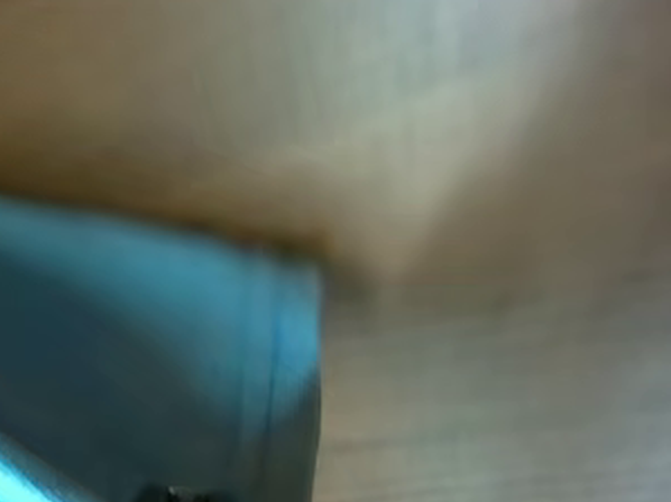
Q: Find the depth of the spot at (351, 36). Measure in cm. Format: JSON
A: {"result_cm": 15.3}
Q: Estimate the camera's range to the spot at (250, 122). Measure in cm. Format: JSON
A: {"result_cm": 16.6}
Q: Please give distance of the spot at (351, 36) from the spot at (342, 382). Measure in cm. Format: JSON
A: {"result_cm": 8.2}
